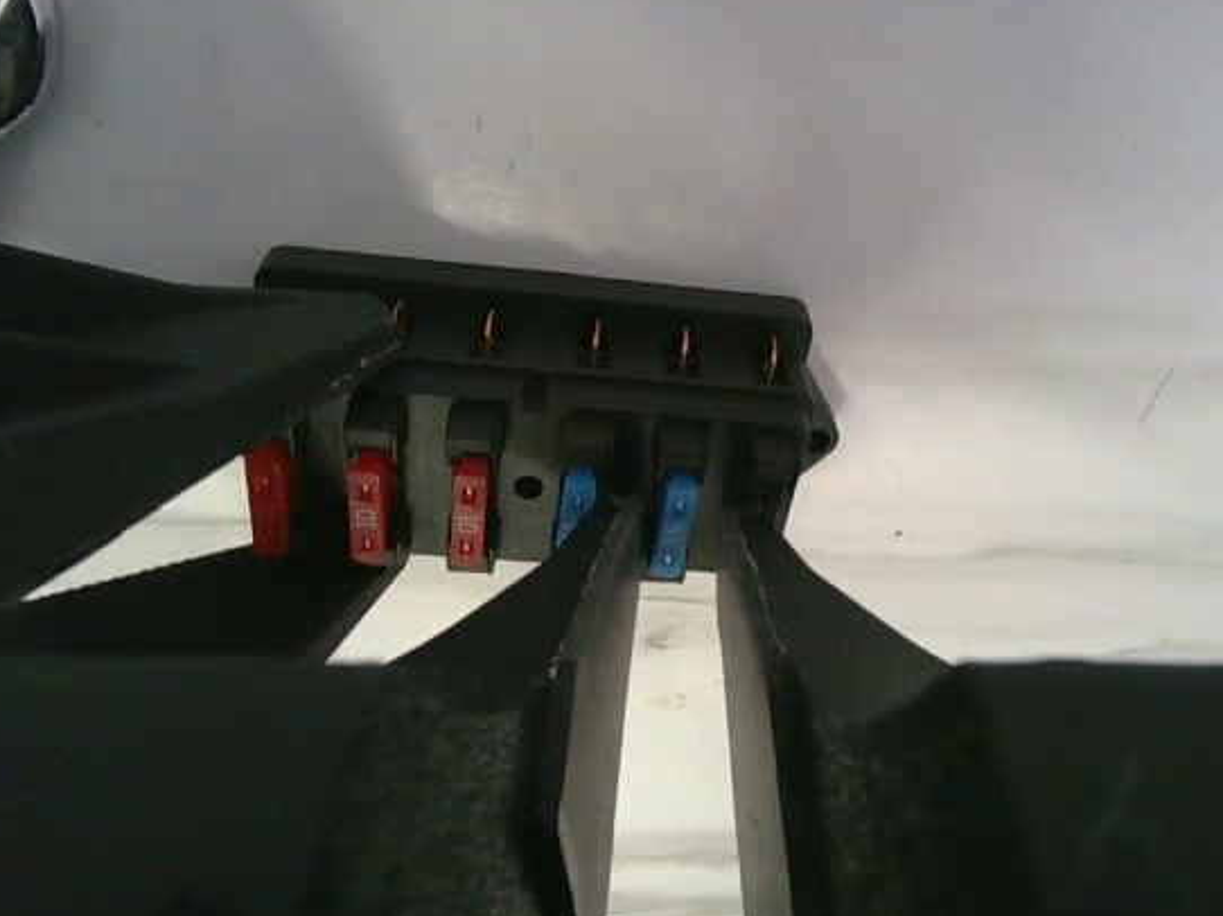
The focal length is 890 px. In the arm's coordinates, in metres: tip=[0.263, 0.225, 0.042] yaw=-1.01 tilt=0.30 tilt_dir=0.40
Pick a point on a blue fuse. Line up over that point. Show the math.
Blue fuse: at (682, 488)
Spot straight below the gripper: (658, 517)
Offset right in the image ~ 0.003 m
Offset up in the image ~ 0.007 m
Image right, in the arm's axes = (cos(yaw), sin(yaw)) = (cos(-1.01), sin(-1.01)) = (0.532, -0.847)
Image up, in the arm's axes = (-sin(yaw), cos(yaw)) = (0.847, 0.532)
Move = offset right * image right + offset up * image up = 0.003 * (0.532, -0.847) + 0.007 * (0.847, 0.532) = (0.008, 0.001) m
Target = tip + move = (0.263, 0.225) + (0.008, 0.001) = (0.271, 0.226) m
Distance to move = sqrt(0.008**2 + 0.001**2) = 0.008 m
Lined up to begin with (within 0.02 m)? 0.008 < 0.02, so yes
